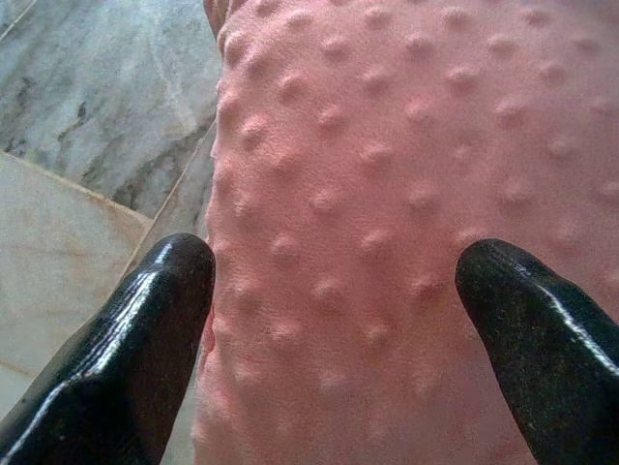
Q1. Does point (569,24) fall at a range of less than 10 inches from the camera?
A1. yes

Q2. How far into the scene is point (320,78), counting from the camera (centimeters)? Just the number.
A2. 12.7

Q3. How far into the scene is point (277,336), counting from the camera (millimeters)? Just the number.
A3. 111

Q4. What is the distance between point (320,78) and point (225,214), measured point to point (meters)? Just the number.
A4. 0.054

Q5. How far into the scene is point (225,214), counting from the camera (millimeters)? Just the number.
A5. 125

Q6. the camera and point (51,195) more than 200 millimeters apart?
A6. yes

